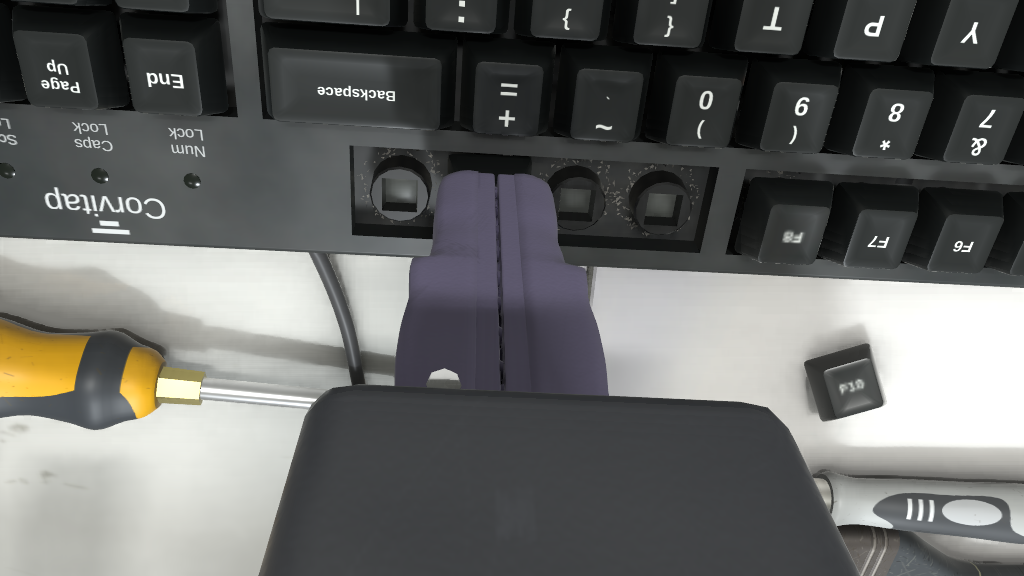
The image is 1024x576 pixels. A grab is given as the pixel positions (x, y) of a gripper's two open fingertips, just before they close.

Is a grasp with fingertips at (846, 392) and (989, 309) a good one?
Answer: No

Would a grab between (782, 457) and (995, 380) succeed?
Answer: No

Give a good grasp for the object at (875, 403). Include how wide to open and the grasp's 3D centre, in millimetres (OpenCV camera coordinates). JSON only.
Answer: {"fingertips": [[770, 412], [910, 338]], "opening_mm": 42, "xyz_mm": [89, 24, 217]}

